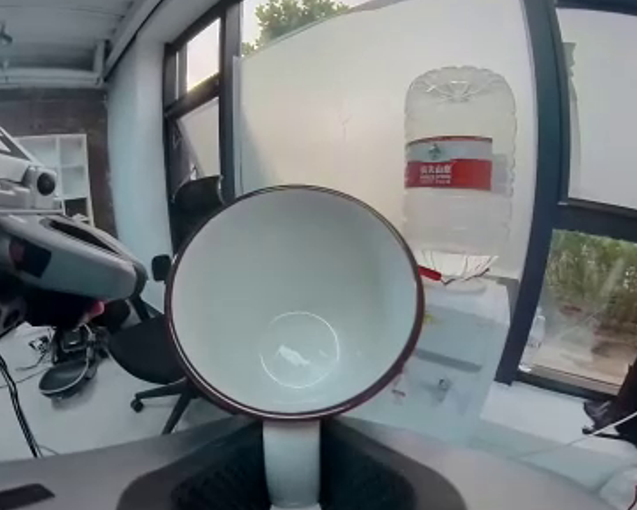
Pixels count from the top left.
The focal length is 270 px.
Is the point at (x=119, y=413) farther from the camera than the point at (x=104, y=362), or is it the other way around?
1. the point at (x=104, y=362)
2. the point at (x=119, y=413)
1.
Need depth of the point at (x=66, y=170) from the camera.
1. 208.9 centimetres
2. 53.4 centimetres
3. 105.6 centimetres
1.
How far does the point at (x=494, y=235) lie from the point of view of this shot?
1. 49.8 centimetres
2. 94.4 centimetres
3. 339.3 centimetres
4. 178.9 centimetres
1.
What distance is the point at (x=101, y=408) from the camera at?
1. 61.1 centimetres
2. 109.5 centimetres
2.
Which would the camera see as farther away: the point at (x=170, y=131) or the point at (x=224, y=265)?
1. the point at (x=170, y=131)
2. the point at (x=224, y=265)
1.
